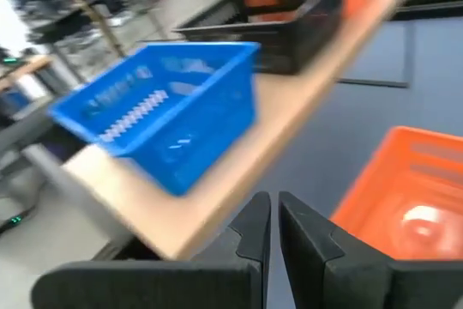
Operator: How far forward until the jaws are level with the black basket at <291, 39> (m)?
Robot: 0.145
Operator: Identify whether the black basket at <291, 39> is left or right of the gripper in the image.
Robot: right
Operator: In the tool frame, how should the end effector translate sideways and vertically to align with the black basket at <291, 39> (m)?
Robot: 0.025 to the right and 0.068 up
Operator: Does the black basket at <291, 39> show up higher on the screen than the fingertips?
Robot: yes
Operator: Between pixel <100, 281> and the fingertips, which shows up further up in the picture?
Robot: the fingertips
